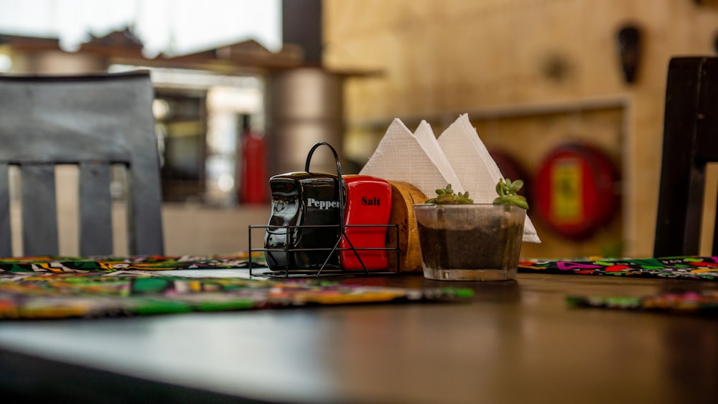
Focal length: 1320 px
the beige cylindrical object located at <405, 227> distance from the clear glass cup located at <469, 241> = 0.4 feet
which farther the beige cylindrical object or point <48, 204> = point <48, 204>
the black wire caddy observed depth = 3.9 feet
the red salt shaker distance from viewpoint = 4.0 feet
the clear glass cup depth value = 3.6 feet
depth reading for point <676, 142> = 5.2 feet
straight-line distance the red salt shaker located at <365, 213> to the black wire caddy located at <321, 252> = 0.2 feet
